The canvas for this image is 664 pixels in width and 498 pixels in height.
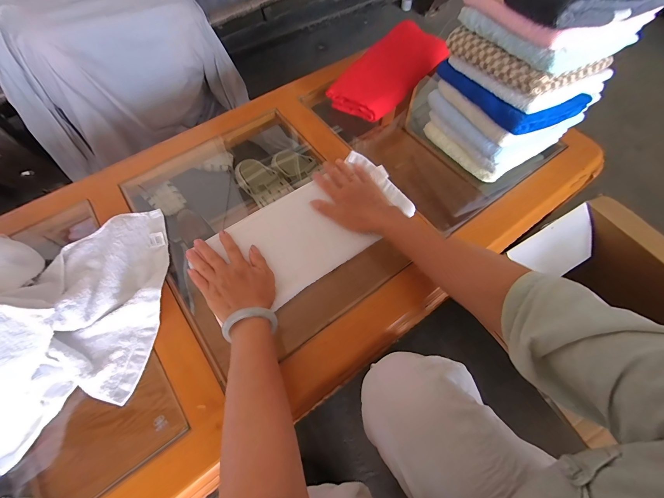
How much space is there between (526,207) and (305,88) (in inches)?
44.86

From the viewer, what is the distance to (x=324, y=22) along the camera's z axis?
120.4cm

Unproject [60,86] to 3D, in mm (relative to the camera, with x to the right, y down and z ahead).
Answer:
(-612, -367, 656)

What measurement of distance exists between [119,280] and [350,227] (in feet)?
1.184

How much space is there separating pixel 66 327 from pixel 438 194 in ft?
2.302

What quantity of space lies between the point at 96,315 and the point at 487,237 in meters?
0.662

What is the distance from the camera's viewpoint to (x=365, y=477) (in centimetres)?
64.2

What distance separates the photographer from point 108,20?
66.7cm

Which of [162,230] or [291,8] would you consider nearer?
[162,230]

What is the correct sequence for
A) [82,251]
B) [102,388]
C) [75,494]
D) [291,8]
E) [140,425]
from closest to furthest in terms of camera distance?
[102,388]
[82,251]
[75,494]
[140,425]
[291,8]

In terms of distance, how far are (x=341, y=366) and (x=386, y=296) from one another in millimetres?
122

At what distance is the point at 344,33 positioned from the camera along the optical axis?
1.384 metres

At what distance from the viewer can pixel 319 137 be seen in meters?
0.597

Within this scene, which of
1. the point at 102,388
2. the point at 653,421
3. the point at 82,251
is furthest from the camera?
the point at 82,251

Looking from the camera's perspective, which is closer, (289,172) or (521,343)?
(521,343)

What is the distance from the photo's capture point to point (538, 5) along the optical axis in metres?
0.356

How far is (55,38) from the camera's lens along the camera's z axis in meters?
0.618

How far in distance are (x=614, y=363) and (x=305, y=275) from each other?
0.349m

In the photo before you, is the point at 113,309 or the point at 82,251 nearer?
the point at 113,309

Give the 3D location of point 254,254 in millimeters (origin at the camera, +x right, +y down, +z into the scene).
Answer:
(-120, 9, 454)

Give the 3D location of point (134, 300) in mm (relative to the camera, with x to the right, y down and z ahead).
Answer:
(-280, 73, 412)

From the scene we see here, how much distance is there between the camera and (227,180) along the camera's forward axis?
109.8cm

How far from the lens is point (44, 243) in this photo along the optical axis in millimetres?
1691
